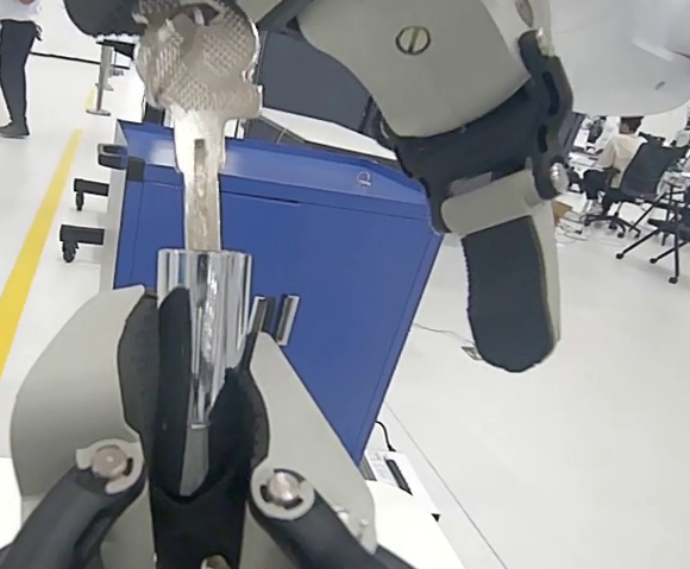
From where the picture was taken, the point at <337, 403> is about 51 in away.
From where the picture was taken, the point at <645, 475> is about 86 in away.
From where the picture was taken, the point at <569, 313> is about 146 in away.
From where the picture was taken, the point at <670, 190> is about 231 in away.
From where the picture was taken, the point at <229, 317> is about 4 in away.
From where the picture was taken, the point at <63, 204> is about 122 in away.
